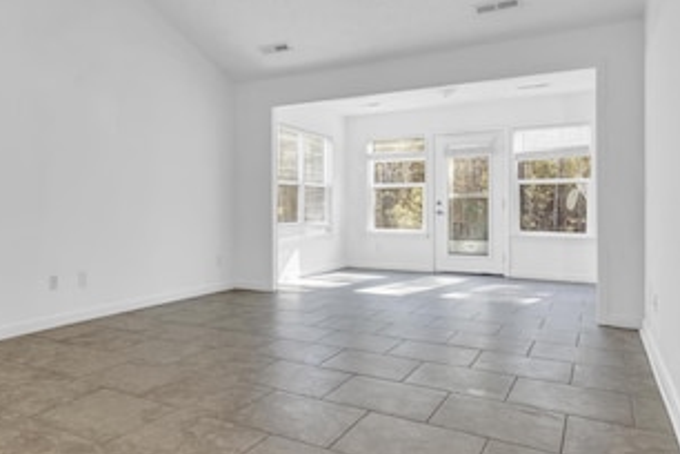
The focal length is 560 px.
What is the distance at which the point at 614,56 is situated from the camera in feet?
17.5

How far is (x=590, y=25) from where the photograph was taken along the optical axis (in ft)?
17.6

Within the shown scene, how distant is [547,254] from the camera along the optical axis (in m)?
8.56

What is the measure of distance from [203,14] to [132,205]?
6.81 feet

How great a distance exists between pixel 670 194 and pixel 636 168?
77.7 inches

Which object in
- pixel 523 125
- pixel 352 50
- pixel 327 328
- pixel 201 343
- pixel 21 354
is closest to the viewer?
pixel 21 354

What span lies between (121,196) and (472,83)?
3503mm

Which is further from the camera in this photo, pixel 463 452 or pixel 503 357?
pixel 503 357

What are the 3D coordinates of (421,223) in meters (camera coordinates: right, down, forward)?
(1.08, -0.08, 9.25)

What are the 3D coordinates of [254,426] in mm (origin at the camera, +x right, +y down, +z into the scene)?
(-420, 905, 2607)

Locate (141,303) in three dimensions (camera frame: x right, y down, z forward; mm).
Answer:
(-1982, 757, 5283)

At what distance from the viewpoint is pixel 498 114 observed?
28.2 ft

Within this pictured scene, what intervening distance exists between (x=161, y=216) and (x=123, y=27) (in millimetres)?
1917

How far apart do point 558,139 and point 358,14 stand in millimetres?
4203

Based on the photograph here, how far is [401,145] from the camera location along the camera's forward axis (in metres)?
9.29

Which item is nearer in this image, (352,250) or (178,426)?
(178,426)

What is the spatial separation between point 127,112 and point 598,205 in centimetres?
419

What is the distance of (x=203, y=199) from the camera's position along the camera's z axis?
6278 millimetres

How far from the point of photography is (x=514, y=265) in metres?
8.71

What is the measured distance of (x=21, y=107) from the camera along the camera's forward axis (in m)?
3.92

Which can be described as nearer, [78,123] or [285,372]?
[285,372]

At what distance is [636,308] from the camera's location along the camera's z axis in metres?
5.33

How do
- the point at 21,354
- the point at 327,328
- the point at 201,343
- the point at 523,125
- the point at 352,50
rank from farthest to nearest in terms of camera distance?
the point at 523,125
the point at 352,50
the point at 327,328
the point at 201,343
the point at 21,354
